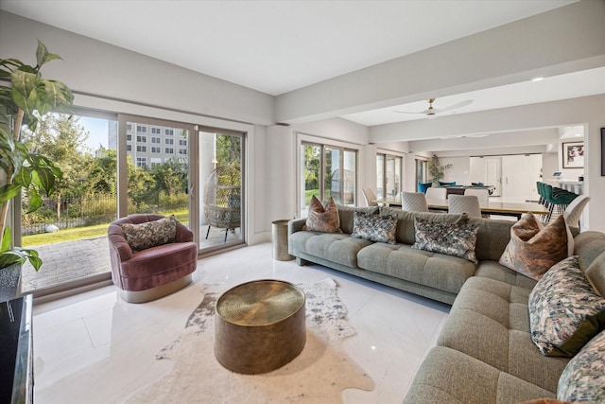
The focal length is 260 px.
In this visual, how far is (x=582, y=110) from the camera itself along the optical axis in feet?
15.9

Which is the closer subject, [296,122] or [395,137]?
[296,122]

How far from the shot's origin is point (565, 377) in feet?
3.04

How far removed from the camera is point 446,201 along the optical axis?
559 centimetres

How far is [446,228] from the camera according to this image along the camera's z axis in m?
2.79

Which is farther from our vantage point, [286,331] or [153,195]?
[153,195]

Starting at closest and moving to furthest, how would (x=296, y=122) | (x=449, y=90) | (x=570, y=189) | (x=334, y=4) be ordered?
(x=334, y=4) < (x=449, y=90) < (x=296, y=122) < (x=570, y=189)

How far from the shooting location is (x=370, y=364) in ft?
5.95

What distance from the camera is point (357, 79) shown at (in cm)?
381

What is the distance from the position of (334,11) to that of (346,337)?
115 inches

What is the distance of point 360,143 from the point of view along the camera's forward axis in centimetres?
746

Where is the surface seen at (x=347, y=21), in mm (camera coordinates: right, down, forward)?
(452, -1816, 2633)

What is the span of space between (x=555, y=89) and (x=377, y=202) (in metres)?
3.57

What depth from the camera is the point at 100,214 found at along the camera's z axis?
3.22m

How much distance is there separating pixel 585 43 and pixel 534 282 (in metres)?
2.20

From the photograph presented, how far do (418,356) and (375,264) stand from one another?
1.01 m

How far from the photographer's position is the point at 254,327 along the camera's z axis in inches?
64.9

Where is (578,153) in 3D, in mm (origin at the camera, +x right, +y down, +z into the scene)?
(7689, -1345, 7305)

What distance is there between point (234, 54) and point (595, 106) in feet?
20.7

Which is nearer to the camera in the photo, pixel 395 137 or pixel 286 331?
pixel 286 331

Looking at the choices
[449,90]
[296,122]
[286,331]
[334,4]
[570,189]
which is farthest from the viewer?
[570,189]

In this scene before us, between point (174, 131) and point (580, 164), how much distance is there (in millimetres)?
10222

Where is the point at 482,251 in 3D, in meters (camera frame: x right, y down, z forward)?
(1.84, 0.50, 2.68)
